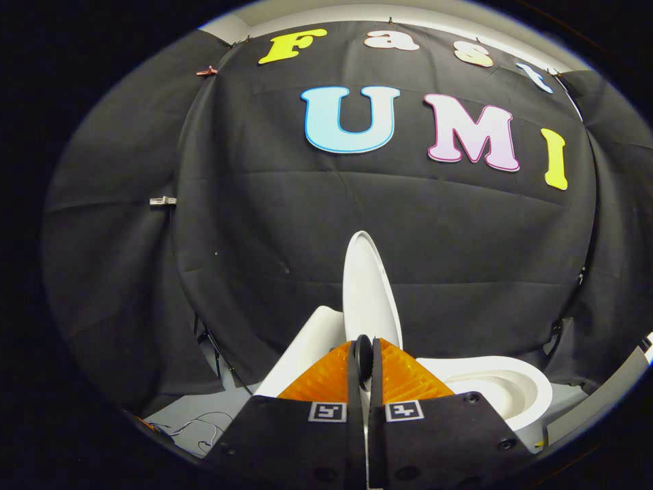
How long would a straight line from the white tank @ x=307, y=347 to pixel x=335, y=260 be? No need to be exact. Answer in a sentence.
The distance is about 39 cm.

Find the real distance, not the image one, between pixel x=283, y=124 and pixel x=425, y=320. No need to be exact. Answer in a sentence.
They're about 95 cm apart.

Quick one: depth of pixel x=198, y=246? No need to be exact. Tell me briefly.
77 cm from the camera.

